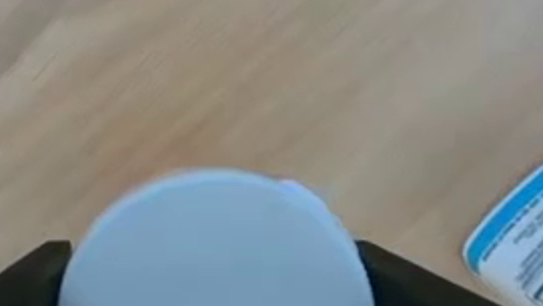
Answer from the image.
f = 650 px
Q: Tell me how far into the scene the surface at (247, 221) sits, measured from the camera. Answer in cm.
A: 8.9 cm
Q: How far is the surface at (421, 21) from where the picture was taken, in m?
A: 0.176 m
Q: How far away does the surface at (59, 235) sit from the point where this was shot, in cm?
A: 16.7 cm
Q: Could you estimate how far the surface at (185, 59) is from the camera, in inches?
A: 6.4 in
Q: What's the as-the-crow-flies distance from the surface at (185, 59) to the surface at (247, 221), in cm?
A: 8.4 cm
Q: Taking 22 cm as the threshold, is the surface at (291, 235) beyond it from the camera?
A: no
